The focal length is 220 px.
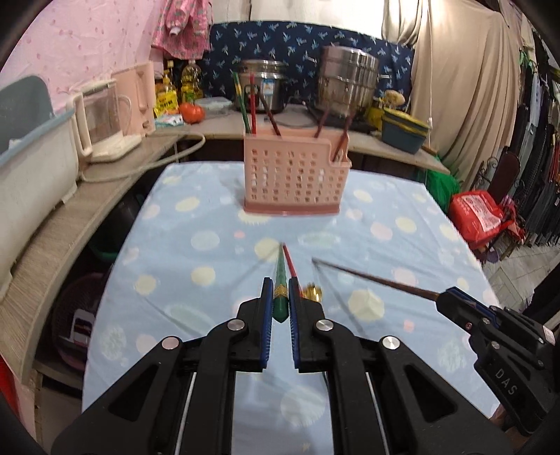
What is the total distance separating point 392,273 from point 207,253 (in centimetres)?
29.2

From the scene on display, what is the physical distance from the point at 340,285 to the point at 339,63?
2.725 ft

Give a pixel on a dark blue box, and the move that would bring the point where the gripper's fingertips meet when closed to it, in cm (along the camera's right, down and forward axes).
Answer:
(403, 130), offset (48.4, -41.8, 55.5)

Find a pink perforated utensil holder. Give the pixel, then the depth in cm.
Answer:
(294, 175), 35.0 cm

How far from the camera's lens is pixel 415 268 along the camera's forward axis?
0.318 meters

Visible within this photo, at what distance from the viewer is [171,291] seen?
0.255 metres

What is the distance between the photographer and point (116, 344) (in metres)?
0.181

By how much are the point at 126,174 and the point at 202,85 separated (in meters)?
1.019

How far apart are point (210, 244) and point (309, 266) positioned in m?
0.157

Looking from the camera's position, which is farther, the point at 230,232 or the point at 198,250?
the point at 230,232

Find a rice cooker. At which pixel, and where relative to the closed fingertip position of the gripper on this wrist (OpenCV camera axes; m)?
(266,86), offset (-0.060, -0.648, 0.663)

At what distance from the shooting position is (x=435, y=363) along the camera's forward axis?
0.620 feet

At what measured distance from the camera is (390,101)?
2.787 feet

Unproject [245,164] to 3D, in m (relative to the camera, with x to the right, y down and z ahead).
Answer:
(-0.057, -0.103, 0.340)

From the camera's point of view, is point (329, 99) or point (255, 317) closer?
point (255, 317)

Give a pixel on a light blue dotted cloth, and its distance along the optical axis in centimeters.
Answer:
(210, 245), 32.6 centimeters

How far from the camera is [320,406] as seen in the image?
16.5 cm

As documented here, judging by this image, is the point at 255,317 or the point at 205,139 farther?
the point at 205,139

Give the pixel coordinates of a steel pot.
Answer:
(350,81)

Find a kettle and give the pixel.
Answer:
(105, 119)

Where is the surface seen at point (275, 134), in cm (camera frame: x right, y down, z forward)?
(-0.8, -16.4, 35.8)

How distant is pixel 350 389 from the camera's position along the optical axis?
0.045 meters

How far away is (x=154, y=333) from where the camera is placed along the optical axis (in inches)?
8.13
